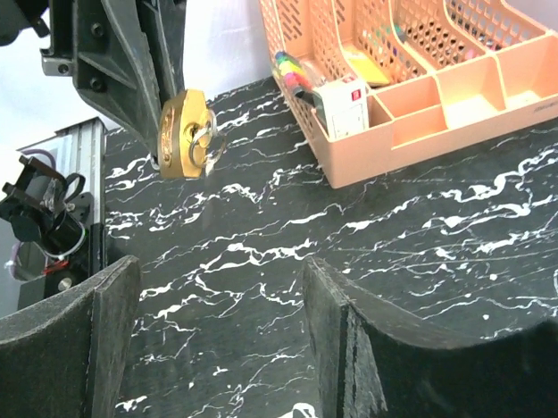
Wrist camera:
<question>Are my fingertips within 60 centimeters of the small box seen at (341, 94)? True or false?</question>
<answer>True</answer>
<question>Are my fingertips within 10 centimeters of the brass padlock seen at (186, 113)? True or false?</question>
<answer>True</answer>
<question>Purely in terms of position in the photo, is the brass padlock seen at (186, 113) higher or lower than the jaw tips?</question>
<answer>Higher</answer>
